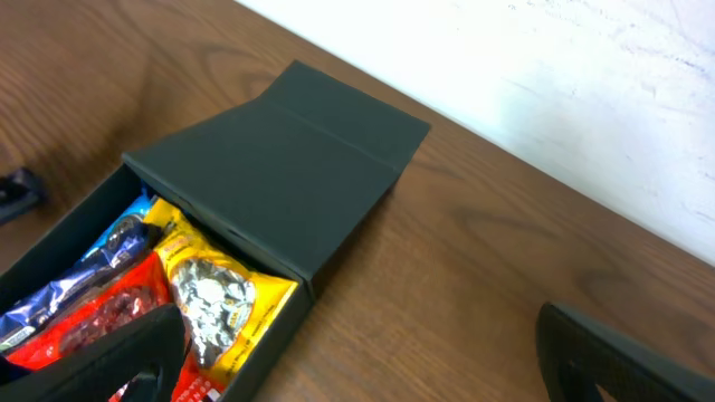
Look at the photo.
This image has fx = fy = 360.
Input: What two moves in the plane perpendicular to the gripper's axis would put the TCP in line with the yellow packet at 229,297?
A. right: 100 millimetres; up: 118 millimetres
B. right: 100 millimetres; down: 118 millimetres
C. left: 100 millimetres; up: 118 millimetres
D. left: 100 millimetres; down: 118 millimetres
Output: D
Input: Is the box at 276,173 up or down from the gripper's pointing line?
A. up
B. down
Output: B
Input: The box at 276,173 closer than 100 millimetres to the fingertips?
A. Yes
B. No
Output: B
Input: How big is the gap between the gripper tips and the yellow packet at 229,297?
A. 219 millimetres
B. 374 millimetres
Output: A
